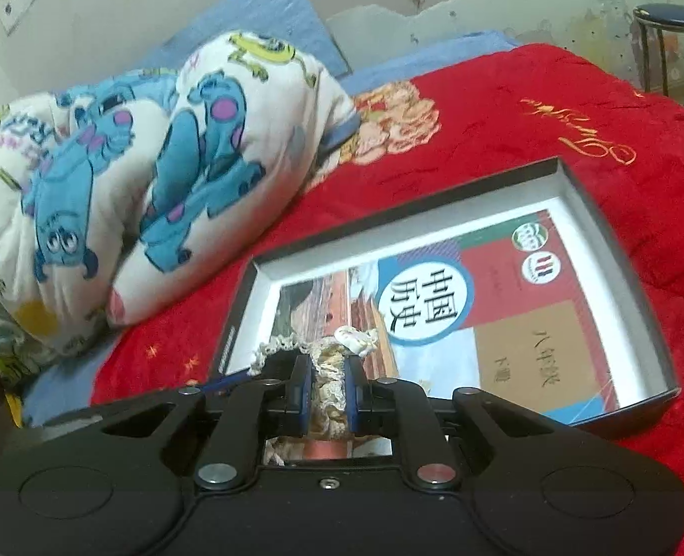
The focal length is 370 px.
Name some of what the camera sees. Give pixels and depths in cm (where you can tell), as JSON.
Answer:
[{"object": "cartoon-print duvet", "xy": [130, 169], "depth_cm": 43.5}, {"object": "cream lace scrunchie", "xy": [325, 360]}, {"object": "textbook", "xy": [481, 279], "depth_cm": 27.1}]

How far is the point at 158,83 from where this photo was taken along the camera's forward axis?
0.548 metres

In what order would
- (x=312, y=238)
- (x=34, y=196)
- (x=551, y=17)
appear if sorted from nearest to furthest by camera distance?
(x=312, y=238)
(x=34, y=196)
(x=551, y=17)

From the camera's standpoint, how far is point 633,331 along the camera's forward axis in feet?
0.575

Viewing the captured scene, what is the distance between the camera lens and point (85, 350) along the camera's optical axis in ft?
1.797

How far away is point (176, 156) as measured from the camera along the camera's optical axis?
0.422m

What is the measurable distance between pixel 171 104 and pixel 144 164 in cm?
16.7

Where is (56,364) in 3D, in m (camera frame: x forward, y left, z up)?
(0.609, 0.610, -0.188)

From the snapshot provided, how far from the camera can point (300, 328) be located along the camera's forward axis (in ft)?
1.090

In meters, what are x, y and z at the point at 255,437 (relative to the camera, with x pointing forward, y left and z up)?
(0.069, 0.017, -0.032)

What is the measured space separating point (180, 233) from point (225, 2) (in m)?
0.902

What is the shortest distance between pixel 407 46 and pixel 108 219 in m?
0.992

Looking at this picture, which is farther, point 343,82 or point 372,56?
point 372,56

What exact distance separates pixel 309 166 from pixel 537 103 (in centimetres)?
33.6

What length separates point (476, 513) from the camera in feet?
0.148

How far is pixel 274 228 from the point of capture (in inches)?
19.58

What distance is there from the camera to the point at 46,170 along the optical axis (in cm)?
41.9

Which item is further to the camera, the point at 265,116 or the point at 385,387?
the point at 265,116
